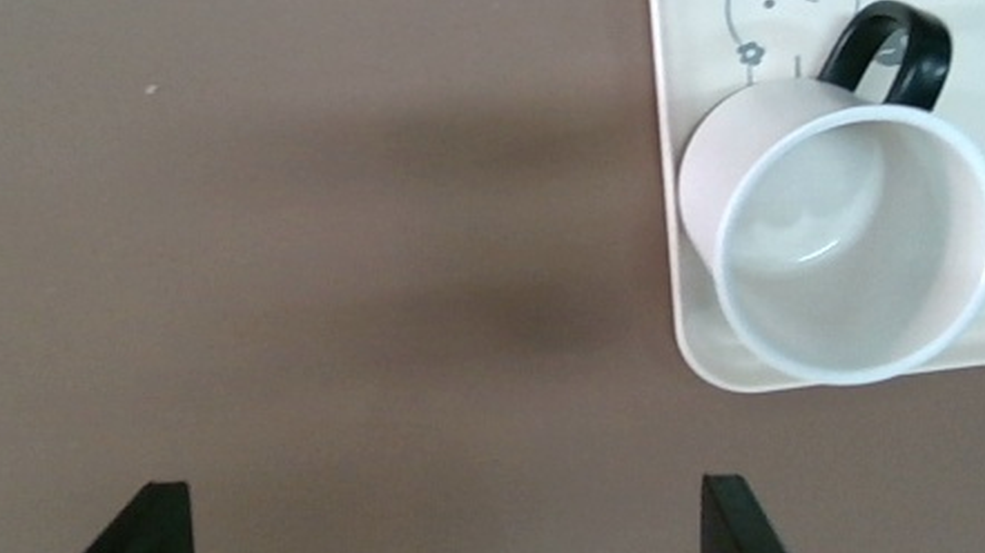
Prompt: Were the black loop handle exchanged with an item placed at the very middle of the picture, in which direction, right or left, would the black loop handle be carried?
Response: Left

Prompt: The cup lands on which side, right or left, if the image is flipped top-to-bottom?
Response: Right

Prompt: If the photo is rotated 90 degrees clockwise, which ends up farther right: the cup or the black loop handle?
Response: The black loop handle

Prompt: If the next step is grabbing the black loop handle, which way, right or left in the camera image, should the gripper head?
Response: Right

